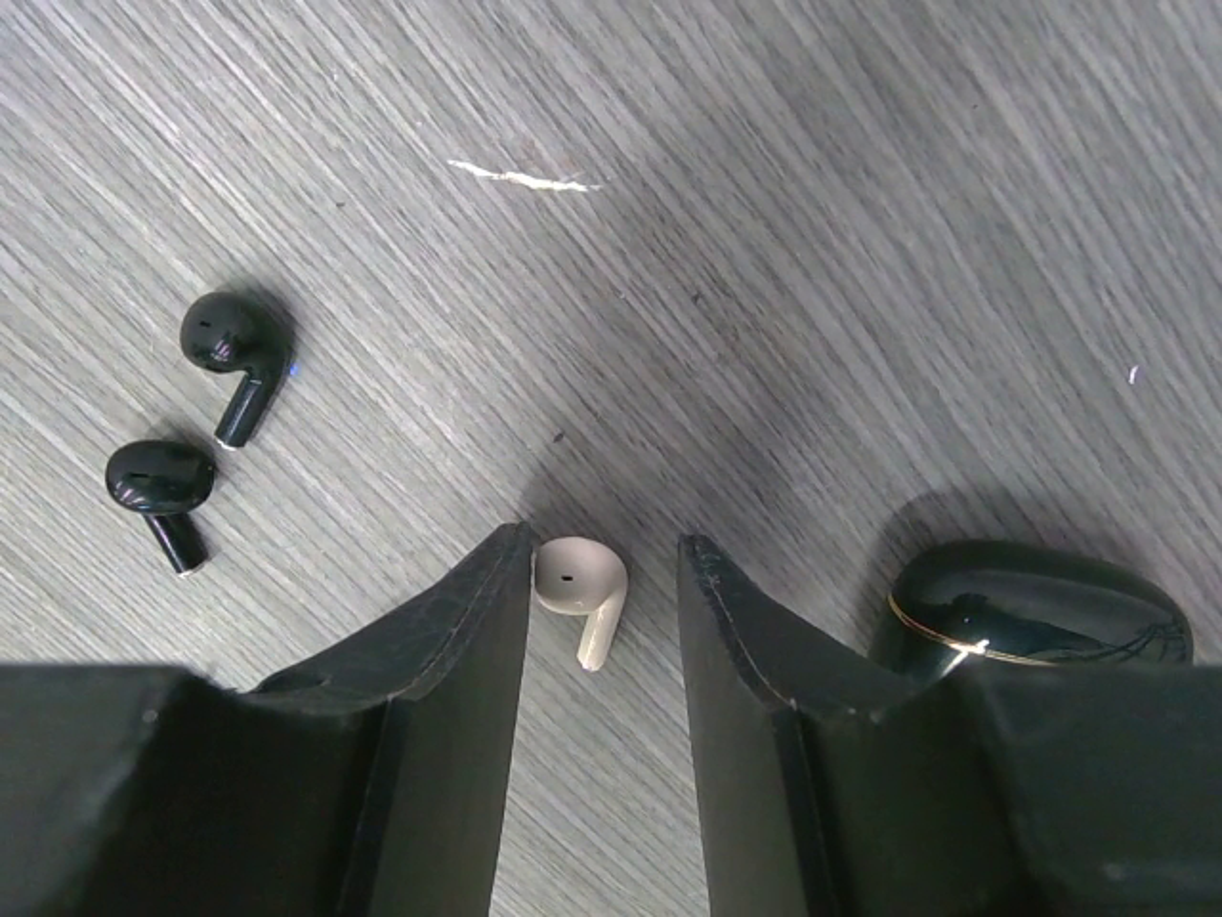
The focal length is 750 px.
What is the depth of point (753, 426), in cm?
14.1
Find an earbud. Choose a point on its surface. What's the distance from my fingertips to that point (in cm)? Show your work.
Where the fingertips would meet: pixel (599, 548), depth ≈ 14.9 cm
Earbud: pixel (159, 478), depth ≈ 14.4 cm
Ahead = object depth − fingertip depth = 14.4 − 14.9 = -0.5 cm
Right of the fingertips ≈ -8.6 cm
Down from the fingertips ≈ -1.4 cm
Distance = √(ahead² + right² + down²) = √((-0.5)² + (-8.6)² + (-1.4)²) = 8.7 cm
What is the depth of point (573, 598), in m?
0.150
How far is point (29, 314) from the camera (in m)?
0.145
